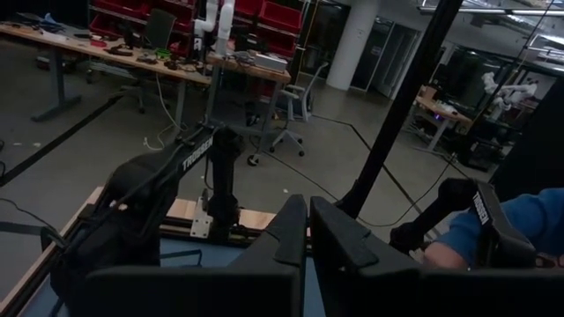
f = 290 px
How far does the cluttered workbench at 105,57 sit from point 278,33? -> Roughly 2.42 meters in a straight line.
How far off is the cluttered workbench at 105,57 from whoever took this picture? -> It's roughly 2.38 meters from the lens.
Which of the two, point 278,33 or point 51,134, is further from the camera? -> Point 278,33 is the farther one.
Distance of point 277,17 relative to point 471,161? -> Approximately 4.09 meters.
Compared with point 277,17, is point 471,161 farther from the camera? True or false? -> true
